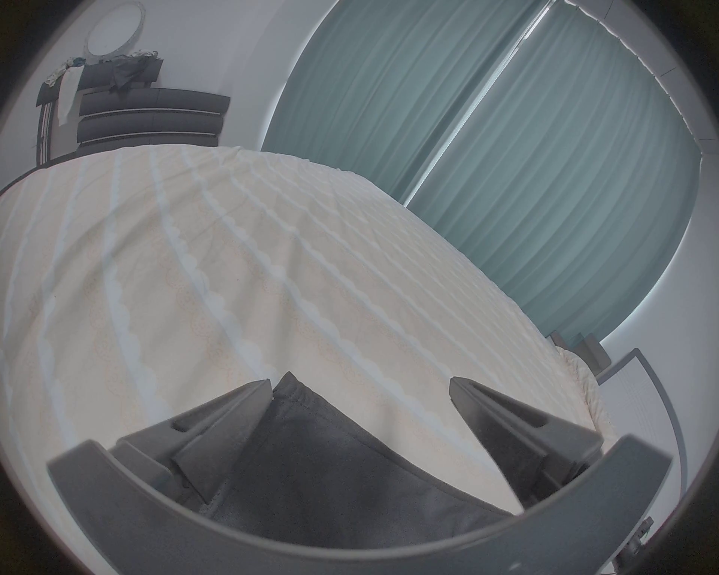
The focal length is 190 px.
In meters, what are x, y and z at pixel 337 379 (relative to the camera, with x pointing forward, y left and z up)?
(0.154, 0.018, -0.078)

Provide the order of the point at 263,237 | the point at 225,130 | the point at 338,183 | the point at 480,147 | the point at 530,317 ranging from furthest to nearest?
the point at 225,130, the point at 530,317, the point at 480,147, the point at 338,183, the point at 263,237

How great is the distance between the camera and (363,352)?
189 millimetres

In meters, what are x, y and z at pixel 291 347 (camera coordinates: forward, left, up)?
(0.154, 0.056, -0.050)

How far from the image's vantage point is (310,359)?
0.155 meters

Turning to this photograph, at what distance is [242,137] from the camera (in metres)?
1.330

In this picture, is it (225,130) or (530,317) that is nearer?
(530,317)

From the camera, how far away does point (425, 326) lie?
0.903 ft

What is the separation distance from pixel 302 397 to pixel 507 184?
136.6 cm

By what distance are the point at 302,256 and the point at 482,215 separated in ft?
3.953

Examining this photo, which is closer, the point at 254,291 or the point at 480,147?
the point at 254,291

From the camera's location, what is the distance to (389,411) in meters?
0.154

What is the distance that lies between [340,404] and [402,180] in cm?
133.7

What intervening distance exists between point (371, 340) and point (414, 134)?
135.1 centimetres

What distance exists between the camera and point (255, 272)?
18.8 cm

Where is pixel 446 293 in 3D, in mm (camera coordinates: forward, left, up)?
(406, -195, -13)

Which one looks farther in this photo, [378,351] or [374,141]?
[374,141]

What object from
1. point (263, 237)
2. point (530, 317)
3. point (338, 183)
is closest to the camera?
point (263, 237)

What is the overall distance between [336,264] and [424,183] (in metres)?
1.148

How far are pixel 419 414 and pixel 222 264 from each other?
0.247 m

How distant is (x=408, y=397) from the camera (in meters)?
0.173

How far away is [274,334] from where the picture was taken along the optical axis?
0.153 m

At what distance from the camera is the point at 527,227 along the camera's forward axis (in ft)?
2.976
